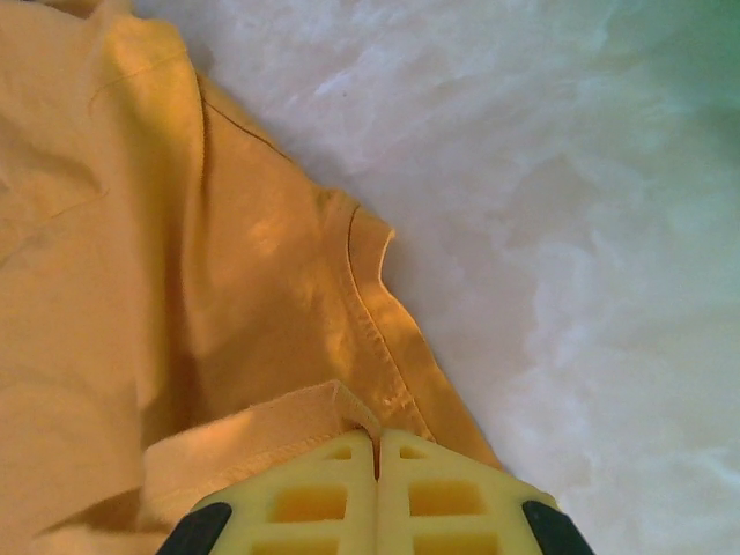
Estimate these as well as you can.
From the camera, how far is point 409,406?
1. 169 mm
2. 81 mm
1. 169 mm
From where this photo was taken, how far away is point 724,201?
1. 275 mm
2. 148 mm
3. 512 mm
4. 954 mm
2. 148 mm
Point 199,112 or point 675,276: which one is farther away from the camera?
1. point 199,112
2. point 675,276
1. point 199,112
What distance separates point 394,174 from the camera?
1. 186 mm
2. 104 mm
1. 186 mm
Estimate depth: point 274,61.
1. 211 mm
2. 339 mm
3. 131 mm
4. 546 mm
1. 211 mm
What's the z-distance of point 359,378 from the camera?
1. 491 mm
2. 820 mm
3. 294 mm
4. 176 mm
4. 176 mm
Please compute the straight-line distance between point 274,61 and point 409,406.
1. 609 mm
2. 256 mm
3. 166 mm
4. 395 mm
3. 166 mm
